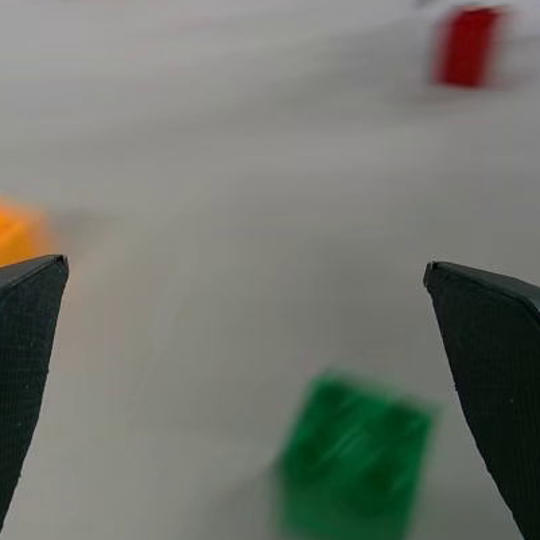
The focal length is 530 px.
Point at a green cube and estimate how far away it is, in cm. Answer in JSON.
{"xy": [356, 447], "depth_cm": 11.9}
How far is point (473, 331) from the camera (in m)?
0.085
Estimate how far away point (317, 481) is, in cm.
11.6
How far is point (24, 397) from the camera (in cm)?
7.9
